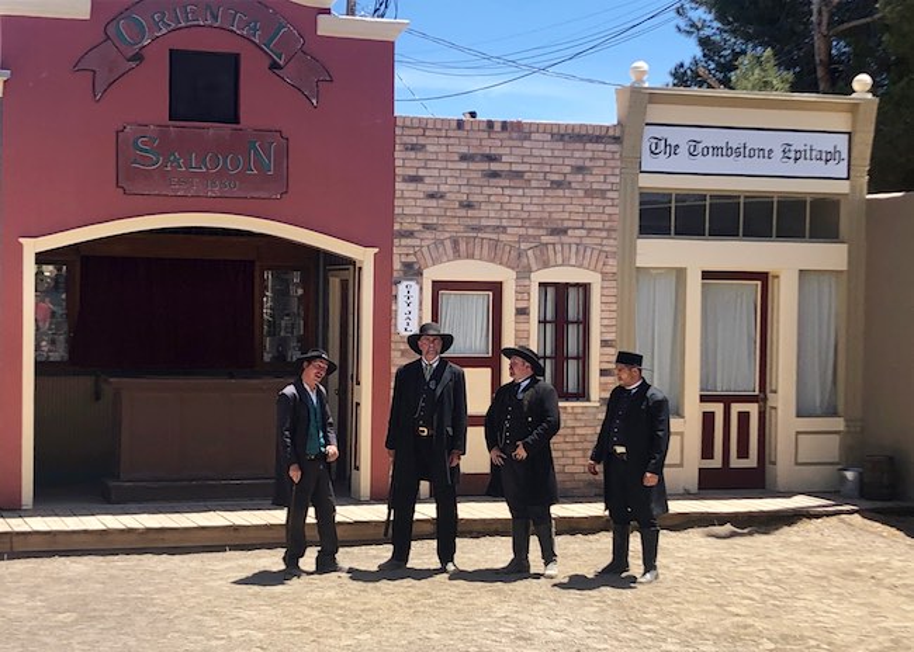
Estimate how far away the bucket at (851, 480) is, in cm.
1420.3
